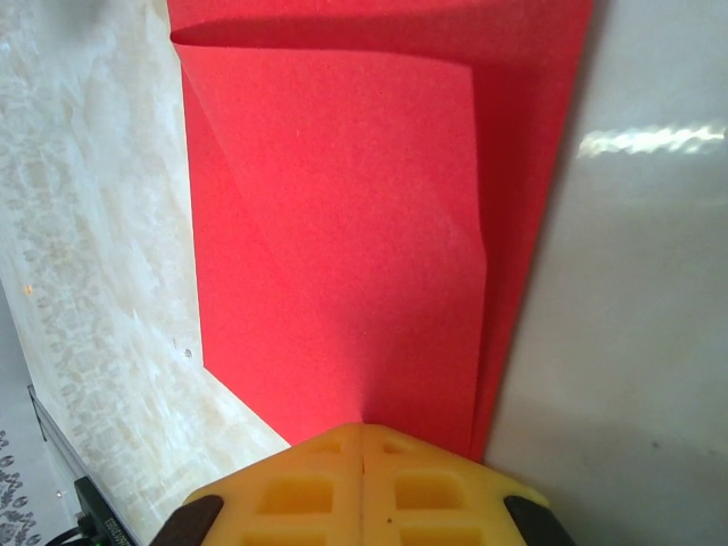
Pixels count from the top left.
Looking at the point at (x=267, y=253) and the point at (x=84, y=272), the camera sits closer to the point at (x=267, y=253).
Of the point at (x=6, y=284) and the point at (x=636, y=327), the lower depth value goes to the point at (x=636, y=327).
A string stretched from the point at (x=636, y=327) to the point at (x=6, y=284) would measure 20.5 inches.
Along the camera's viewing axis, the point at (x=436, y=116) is 2.4 inches out.
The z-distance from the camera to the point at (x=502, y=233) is 2.3 inches.
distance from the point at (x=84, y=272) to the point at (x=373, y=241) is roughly 7.6 inches
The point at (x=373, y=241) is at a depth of 2.9 inches.
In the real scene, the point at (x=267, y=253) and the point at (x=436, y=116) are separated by 2.0 inches, point to point.
